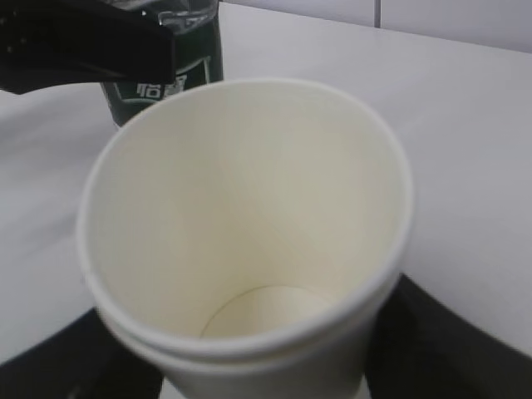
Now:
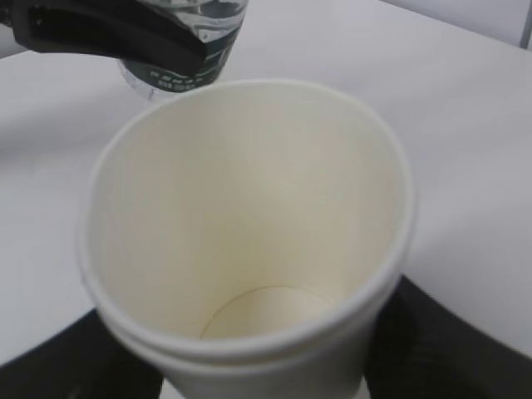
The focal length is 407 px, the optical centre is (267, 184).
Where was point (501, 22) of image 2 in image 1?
[359, 12]
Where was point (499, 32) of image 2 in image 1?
[359, 20]
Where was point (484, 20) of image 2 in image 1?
[347, 13]
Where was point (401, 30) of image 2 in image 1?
[286, 30]
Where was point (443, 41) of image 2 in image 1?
[318, 34]
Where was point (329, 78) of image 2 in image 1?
[228, 69]
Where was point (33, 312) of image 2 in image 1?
out of view
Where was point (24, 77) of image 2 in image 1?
out of view
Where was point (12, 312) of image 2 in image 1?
out of view
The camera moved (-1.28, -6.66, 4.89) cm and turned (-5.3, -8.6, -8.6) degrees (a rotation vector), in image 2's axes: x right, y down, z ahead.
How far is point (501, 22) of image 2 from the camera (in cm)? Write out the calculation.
Same point in image 1: (359, 12)
Lens distortion: small
Without the rotation = (359, 12) rotated by (5.3, 8.6, 8.6) degrees = (462, -23)
Shift in y = -23 - 22 = -45 px
Pixels from centre = -23 - 184 = -207 px
Depth = (focal length * move down - pixels from centre * move ahead) / shift = (407 * (-6.66) - (-207) * 4.89) / (-45) = (-2710.62 - (-1012.23)) / (-45) = -1698.39 / (-45) = 37.7 cm
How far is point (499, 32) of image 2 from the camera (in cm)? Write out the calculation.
Same point in image 1: (359, 20)
Lens distortion: small
Without the rotation = (359, 20) rotated by (5.3, 8.6, 8.6) degrees = (461, -13)
Shift in y = -13 - 32 = -45 px
Pixels from centre = -13 - 184 = -197 px
Depth = (focal length * move down - pixels from centre * move ahead) / shift = (407 * (-6.66) - (-197) * 4.89) / (-45) = (-2710.62 - (-963.33)) / (-45) = -1747.29 / (-45) = 38.8 cm
